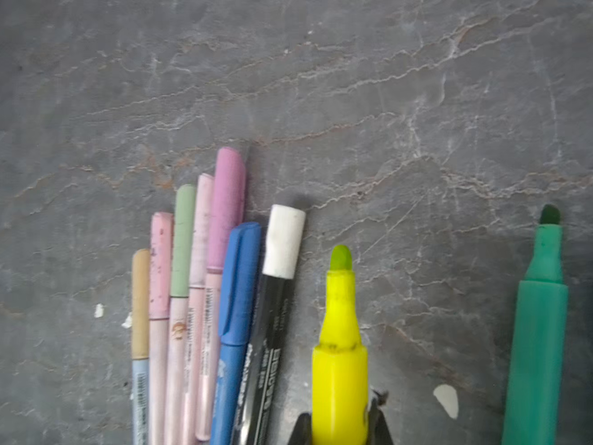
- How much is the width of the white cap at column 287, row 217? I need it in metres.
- 0.016 m
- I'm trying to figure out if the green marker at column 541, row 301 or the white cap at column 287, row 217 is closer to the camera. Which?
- the green marker
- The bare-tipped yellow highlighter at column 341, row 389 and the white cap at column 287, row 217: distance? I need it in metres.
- 0.085 m
